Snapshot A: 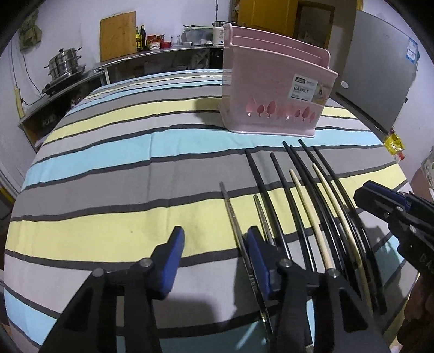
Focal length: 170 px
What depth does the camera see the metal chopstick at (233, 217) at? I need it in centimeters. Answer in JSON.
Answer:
{"answer_cm": 13.2}
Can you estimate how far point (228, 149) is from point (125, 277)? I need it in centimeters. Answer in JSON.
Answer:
{"answer_cm": 15.7}
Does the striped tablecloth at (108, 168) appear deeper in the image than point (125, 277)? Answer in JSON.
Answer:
{"answer": true}
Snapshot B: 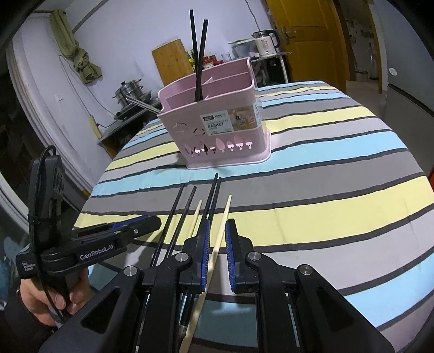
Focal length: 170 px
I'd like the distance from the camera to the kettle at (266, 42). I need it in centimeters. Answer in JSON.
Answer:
{"answer_cm": 92.3}
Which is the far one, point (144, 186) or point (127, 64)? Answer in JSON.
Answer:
{"answer": "point (127, 64)"}
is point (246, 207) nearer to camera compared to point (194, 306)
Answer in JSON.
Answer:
{"answer": false}
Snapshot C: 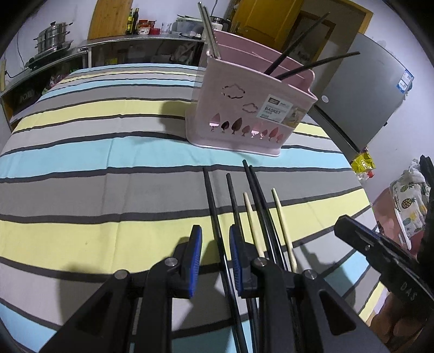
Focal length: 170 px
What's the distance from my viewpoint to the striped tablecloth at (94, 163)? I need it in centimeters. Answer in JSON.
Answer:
{"answer_cm": 14.5}
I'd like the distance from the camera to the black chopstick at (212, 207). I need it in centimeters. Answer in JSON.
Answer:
{"answer_cm": 16.1}
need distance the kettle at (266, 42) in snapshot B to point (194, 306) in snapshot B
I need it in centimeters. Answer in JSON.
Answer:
{"answer_cm": 151.4}
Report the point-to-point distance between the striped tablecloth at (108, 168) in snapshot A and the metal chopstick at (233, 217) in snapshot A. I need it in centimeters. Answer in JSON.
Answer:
{"answer_cm": 14.1}
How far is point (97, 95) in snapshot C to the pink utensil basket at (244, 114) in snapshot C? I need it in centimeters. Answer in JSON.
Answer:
{"answer_cm": 25.8}
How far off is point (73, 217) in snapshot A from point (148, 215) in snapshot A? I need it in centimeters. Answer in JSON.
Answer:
{"answer_cm": 8.6}
